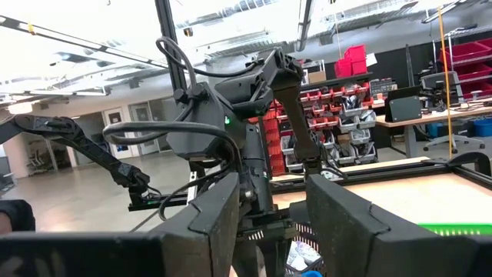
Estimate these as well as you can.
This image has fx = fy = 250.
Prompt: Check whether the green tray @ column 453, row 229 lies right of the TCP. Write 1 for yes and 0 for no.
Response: 1

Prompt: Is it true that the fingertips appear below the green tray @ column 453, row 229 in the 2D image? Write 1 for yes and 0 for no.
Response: 0

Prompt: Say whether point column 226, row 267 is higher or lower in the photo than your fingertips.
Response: lower

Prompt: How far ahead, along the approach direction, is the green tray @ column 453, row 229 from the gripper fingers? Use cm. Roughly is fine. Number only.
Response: 19

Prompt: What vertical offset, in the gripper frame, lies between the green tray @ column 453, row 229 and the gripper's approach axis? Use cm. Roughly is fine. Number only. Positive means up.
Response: -19

